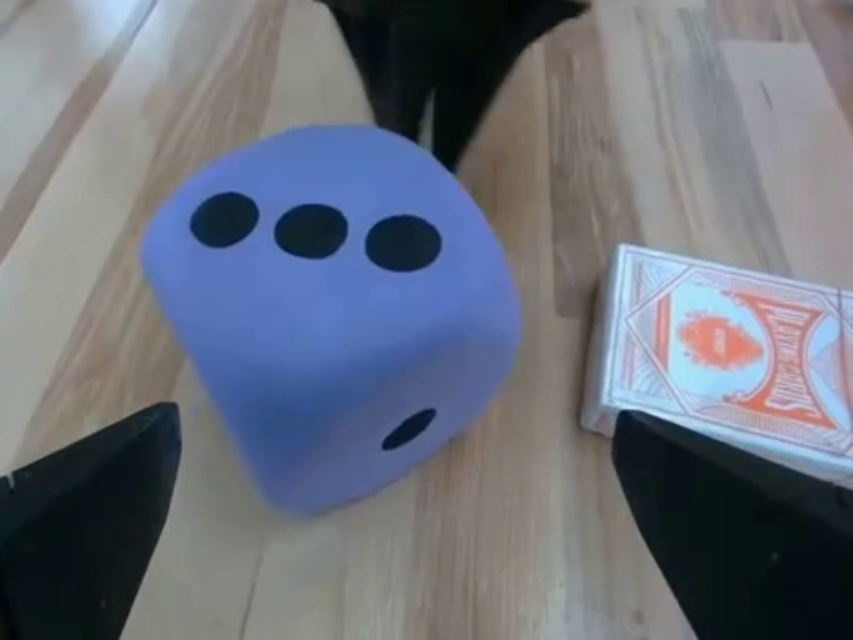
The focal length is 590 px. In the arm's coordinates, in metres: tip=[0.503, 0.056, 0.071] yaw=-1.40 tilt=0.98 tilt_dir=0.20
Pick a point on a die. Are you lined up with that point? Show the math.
Die: pixel (335, 311)
Where the gripper would land if lowered straight down: (392, 549)
Gap right in the picture ≈ -0.012 m
Gap up in the picture ≈ 0.024 m
Picture right, in the arm's axes = (cos(yaw), sin(yaw)) = (cos(-1.40), sin(-1.40)) = (0.170, -0.985)
Picture up, in the arm's axes = (-sin(yaw), cos(yaw)) = (0.985, 0.170)
Move = gap right × picture right + gap up × picture up = -0.012 × (0.170, -0.985) + 0.024 × (0.985, 0.170) = (0.022, 0.016) m
New position = tip + move = (0.503, 0.056) + (0.022, 0.016) = (0.525, 0.072) m
Distance to move = √(0.022² + 0.016²) = 0.027 m
Lined up (within 0.02 m)? 0.027 ≥ 0.02, so no
